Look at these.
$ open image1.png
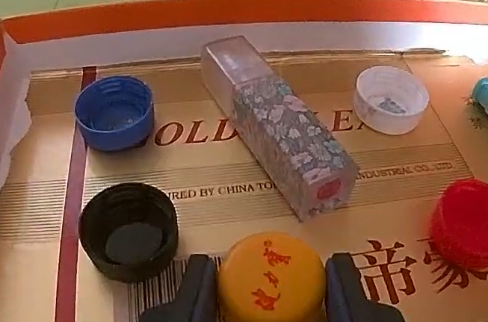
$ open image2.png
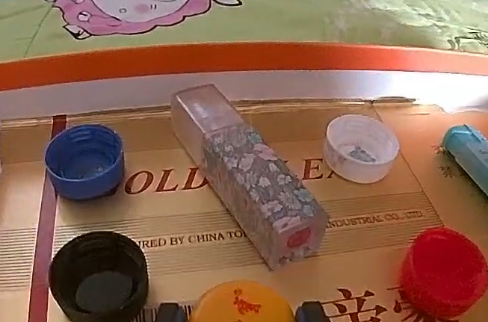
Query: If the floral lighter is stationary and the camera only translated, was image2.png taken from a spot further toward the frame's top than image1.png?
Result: yes
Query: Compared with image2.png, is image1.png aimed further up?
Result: no
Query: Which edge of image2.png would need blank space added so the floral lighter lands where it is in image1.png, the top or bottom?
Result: bottom
